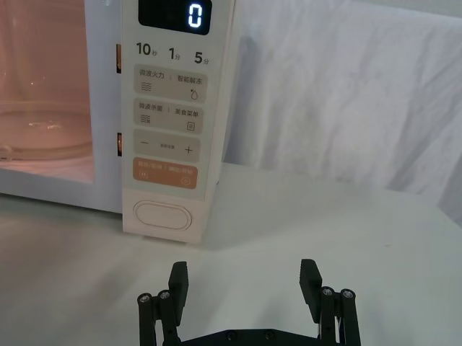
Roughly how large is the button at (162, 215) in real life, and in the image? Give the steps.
Real size ≈ 5.7 cm
Edges: (134, 210), (191, 221)
Size in the image = √((191 − 134)² + (221 − 210)²) = 58 px
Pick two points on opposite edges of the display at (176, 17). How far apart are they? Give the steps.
Real size ≈ 5.2 cm
Edges: (138, 17), (211, 17)
Size in the image = 211 − 138 = 73 px
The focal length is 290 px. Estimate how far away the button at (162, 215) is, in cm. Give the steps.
Distance = focal length × real size / size in the image = 290 × 5.7 / 58 = 28.5 cm
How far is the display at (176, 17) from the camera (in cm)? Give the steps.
Distance = focal length × real size / size in the image = 290 × 5.2 / 73 = 20.7 cm
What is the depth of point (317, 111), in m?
0.557
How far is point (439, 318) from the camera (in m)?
0.268
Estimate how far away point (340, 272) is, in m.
0.305
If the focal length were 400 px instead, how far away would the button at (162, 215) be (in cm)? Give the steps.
Distance = focal length × real size / size in the image = 400 × 5.7 / 58 = 39.3 cm
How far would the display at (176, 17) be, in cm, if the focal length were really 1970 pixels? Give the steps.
Distance = focal length × real size / size in the image = 1970 × 5.2 / 73 = 140.3 cm
